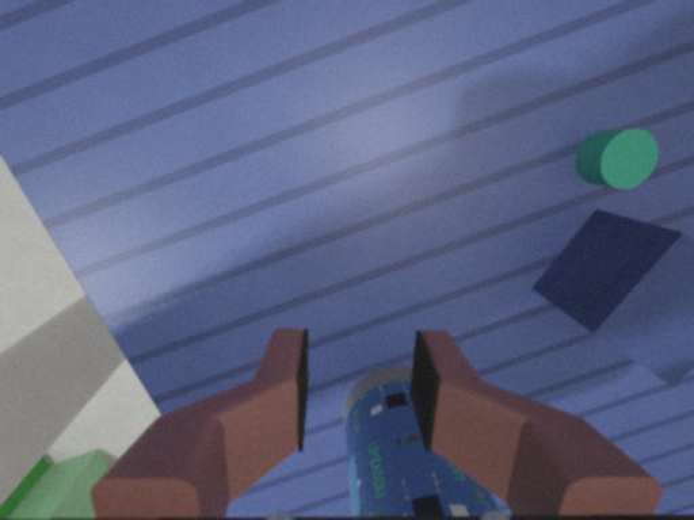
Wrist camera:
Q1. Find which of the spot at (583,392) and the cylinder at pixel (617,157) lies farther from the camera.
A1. the spot at (583,392)

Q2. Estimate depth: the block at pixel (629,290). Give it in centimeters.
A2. 17.8 centimeters

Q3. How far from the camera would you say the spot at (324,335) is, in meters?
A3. 0.236 meters

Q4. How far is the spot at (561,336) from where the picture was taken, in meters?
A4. 0.247 meters

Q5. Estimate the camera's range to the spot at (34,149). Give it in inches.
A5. 7.7 inches

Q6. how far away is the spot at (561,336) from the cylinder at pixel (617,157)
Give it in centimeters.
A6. 11.0 centimeters

